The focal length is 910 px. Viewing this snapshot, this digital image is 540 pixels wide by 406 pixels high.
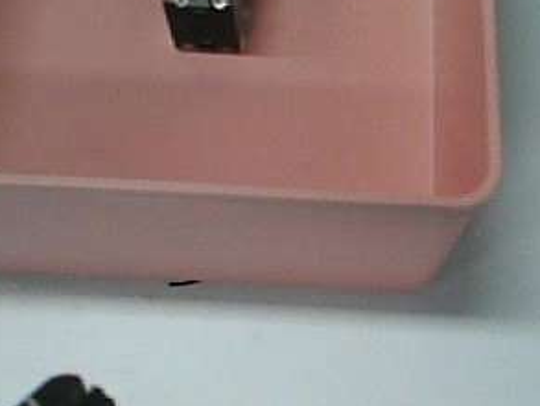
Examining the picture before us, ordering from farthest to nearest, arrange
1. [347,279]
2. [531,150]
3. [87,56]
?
[87,56] → [531,150] → [347,279]

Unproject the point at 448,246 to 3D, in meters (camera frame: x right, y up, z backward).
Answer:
(0.062, -0.015, -0.310)

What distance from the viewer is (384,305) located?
362 millimetres

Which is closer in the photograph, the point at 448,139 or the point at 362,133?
the point at 448,139

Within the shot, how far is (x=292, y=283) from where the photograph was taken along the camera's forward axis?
1.177 ft

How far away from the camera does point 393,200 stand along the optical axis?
26.5 cm

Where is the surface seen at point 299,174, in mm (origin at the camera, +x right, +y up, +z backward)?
(13, 12, -386)

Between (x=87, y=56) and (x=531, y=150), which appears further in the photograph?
(x=87, y=56)

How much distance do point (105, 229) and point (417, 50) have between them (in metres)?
0.175

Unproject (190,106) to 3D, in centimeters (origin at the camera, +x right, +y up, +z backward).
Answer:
(-3.5, 4.3, -40.1)

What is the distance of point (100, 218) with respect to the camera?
0.297 m

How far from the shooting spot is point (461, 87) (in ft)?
1.082

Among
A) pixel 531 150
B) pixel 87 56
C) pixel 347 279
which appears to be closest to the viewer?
pixel 347 279

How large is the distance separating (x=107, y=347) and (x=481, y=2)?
19.2 cm

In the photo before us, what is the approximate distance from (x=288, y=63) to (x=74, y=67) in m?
0.095

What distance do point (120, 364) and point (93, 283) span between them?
0.036m

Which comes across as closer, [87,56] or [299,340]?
[299,340]

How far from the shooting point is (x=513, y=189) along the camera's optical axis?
37.9 cm

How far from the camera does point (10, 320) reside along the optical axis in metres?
0.368

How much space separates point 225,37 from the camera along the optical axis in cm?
40.0

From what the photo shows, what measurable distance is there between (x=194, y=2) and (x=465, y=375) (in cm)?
18.8

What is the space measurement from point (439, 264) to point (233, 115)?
0.395ft

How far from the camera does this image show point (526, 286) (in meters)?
0.362
